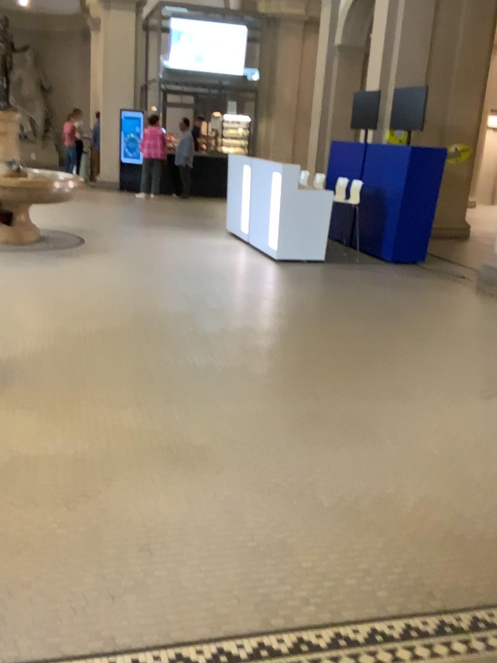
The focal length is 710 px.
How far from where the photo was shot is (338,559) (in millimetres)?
2559

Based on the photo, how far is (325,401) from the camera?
4128mm

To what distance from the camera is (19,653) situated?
6.51ft

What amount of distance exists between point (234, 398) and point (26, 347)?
4.82 feet

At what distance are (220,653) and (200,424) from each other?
1.69 meters

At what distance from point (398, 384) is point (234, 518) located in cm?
203

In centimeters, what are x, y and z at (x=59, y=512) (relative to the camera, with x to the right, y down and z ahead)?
(-73, 70, 273)

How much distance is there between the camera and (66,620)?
2.14 m

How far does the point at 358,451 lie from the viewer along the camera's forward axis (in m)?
3.50

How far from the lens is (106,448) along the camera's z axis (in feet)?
10.8

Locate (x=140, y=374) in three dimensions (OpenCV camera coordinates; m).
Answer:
(-0.65, 0.26, 4.30)

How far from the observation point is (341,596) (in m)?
2.34

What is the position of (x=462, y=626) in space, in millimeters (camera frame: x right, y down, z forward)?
(683, 940, 2233)

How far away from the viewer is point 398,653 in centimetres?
209

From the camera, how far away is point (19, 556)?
96.1 inches
